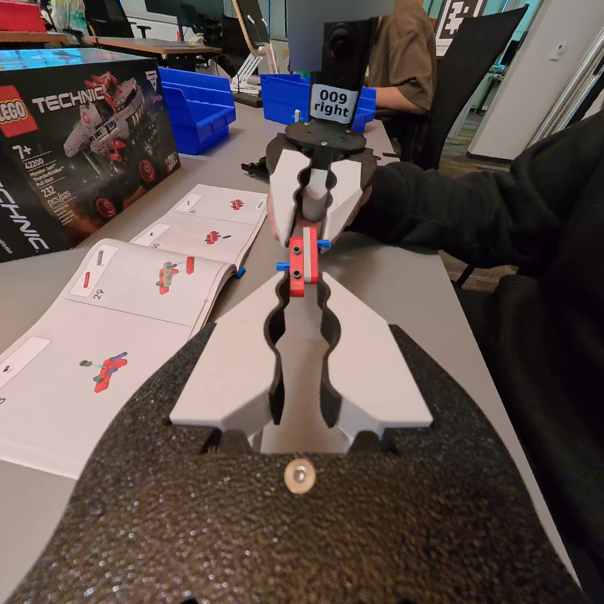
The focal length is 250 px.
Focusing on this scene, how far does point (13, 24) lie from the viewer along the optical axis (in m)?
1.31

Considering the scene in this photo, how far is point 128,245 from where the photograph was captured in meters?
0.24

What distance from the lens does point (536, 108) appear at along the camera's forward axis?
115.83 inches

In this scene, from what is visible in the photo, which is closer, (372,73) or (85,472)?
(85,472)

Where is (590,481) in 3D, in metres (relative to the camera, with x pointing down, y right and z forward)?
(0.130, 0.209, 0.184)

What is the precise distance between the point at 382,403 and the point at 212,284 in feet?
0.63

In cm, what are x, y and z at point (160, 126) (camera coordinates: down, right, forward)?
(-26.2, -21.1, 37.9)

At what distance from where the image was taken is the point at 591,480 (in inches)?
7.24

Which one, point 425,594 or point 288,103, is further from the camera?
point 288,103

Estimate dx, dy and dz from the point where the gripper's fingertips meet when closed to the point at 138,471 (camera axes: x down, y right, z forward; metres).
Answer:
(0.051, -0.035, -0.099)

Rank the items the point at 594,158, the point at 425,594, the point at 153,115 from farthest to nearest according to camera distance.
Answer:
the point at 153,115, the point at 594,158, the point at 425,594

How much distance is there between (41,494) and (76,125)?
0.32m

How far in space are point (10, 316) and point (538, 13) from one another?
459.9cm

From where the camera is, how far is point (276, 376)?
0.247 feet

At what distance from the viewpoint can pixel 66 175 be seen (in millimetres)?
252

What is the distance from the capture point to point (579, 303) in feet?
0.78

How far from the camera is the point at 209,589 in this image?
38 millimetres

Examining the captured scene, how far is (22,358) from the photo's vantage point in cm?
18.3

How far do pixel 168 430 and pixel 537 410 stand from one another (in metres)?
0.29

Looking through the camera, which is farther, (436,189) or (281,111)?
(281,111)

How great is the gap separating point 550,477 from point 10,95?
0.52 m

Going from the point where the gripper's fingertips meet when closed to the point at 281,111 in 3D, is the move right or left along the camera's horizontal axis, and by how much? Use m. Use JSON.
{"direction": "left", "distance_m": 0.061}

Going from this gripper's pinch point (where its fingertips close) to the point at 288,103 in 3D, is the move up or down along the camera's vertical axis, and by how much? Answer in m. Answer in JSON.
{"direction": "up", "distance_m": 0.550}

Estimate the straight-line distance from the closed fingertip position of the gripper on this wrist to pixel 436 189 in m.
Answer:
0.27

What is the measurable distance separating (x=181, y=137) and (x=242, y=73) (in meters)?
0.87

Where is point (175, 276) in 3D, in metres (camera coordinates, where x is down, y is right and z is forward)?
(-0.023, -0.113, 0.227)

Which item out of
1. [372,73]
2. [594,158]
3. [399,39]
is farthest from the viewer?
[372,73]
